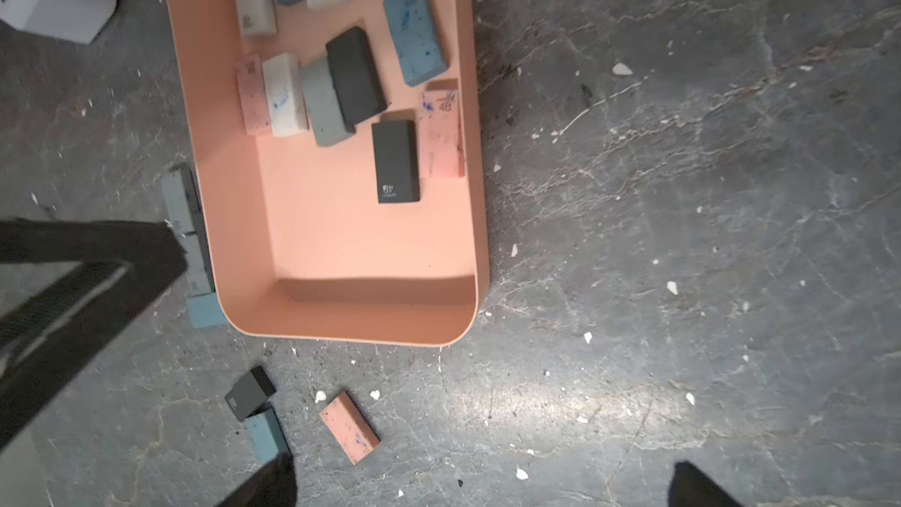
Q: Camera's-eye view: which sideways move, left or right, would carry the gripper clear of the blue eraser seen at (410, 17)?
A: Right
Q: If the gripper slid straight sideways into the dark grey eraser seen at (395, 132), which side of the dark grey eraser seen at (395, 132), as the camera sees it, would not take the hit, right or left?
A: Left
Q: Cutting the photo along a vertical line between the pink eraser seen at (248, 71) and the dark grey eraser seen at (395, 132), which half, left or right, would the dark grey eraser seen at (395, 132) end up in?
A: Right
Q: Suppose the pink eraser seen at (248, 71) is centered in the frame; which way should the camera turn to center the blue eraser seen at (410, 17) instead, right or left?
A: Right
